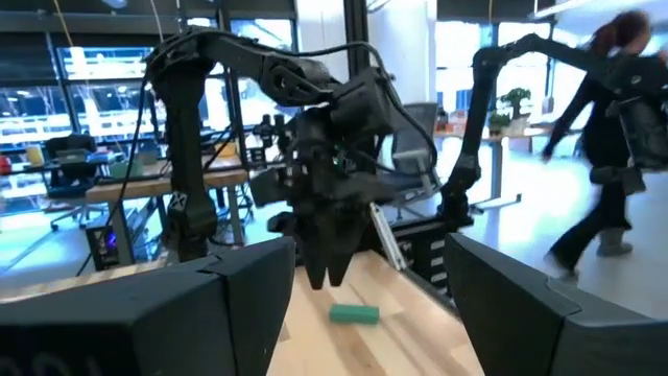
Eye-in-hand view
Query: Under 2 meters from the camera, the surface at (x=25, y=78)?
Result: Nope
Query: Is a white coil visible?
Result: Nope
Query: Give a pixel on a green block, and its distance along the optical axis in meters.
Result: (x=353, y=312), 0.51 meters
